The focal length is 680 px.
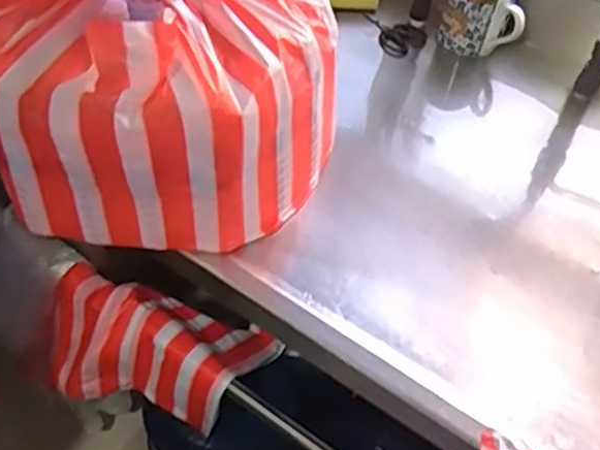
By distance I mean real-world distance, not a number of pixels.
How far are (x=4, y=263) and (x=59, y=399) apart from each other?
36.0 centimetres

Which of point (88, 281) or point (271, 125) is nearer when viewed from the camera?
point (271, 125)

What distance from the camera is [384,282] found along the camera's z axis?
731 mm

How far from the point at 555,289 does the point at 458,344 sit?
139mm

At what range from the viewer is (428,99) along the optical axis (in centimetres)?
108.5

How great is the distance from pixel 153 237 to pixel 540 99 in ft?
2.002

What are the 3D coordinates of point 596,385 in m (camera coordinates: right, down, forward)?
(0.284, 0.155, 0.685)

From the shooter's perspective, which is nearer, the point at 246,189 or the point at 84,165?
the point at 84,165

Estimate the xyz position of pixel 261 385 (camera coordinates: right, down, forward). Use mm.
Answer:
(-74, 300, 1285)

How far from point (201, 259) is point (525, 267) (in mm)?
355

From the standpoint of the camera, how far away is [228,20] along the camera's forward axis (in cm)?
61.6

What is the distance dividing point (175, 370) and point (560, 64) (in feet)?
2.300

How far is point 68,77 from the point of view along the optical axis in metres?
0.568

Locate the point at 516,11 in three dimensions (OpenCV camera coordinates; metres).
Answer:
(0.285, -0.283, 0.920)

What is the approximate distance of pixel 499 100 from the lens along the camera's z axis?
102.3 centimetres

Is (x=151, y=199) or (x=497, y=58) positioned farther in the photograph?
(x=497, y=58)

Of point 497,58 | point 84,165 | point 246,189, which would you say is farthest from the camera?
point 497,58

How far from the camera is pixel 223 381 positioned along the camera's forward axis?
954 millimetres

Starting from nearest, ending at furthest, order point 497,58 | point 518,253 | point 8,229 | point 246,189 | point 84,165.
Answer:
point 84,165, point 246,189, point 518,253, point 497,58, point 8,229

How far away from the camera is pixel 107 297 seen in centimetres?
101.9

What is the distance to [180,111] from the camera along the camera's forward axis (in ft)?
1.826

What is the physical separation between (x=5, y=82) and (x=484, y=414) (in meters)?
0.519

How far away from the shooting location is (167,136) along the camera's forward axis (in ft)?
1.874
